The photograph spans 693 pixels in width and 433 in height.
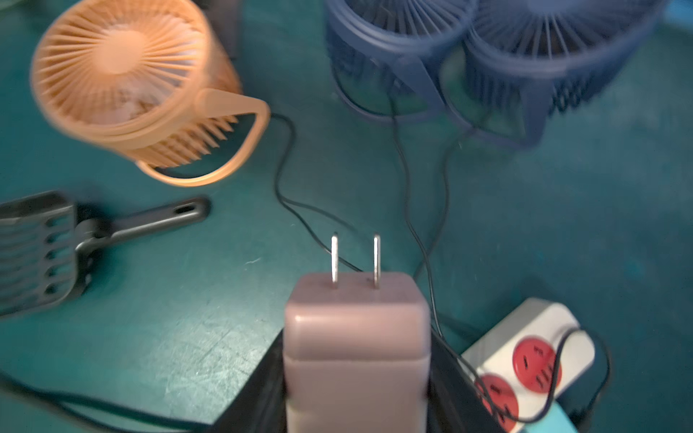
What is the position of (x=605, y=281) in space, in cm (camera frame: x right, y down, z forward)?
(25.3, 7.0, 23.6)

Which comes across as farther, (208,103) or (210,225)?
(210,225)

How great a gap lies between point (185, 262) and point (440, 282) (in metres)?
0.253

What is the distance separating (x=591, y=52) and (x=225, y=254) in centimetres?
34.2

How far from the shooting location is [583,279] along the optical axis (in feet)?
0.778

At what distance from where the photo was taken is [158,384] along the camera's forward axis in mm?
217

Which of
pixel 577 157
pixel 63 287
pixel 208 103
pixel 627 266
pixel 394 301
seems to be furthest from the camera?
pixel 577 157

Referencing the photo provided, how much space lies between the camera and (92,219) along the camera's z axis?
0.764 ft

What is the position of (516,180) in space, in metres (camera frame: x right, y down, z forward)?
(0.183, -0.024, 0.262)

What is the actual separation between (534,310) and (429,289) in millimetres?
88

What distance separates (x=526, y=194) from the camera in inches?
10.16

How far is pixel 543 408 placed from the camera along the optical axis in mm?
188

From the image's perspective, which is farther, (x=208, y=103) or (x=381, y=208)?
(x=381, y=208)

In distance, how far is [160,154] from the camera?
0.688 ft

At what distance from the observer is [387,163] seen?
26.7 cm

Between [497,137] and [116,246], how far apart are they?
41.9 centimetres

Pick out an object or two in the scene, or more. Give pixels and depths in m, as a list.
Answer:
- plug (356,337): 0.063 m

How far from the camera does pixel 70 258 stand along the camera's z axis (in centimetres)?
22.4
